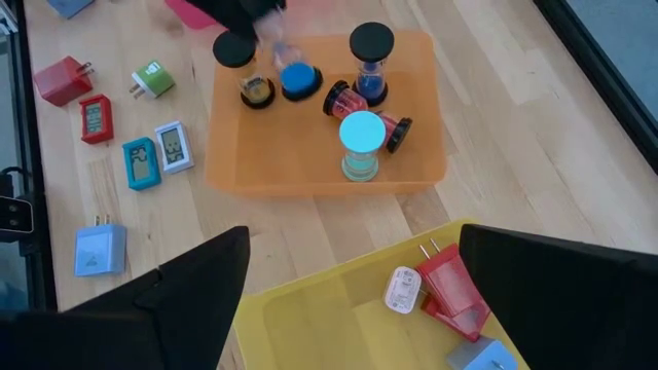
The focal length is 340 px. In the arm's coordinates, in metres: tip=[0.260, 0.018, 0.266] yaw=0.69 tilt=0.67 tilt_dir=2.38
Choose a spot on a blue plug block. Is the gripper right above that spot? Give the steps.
Blue plug block: at (99, 239)
Spot straight below the gripper: (360, 272)
Error right in the image ≈ -0.300 m
Error up in the image ≈ 0.037 m
Image right, in the arm's axes = (cos(yaw), sin(yaw)) = (cos(0.69), sin(0.69)) = (0.771, 0.637)
Image up, in the arm's axes = (-sin(yaw), cos(yaw)) = (-0.637, 0.771)
Move = error right × image right + error up × image up = -0.300 × (0.771, 0.637) + 0.037 × (-0.637, 0.771) = (-0.255, -0.163) m
New position = tip + move = (0.260, 0.018) + (-0.255, -0.163) = (0.005, -0.145) m
Distance to move = √((-0.255)² + (-0.163)²) = 0.303 m
Lined up (within 0.02 m)? 0.303 ≥ 0.02, so no
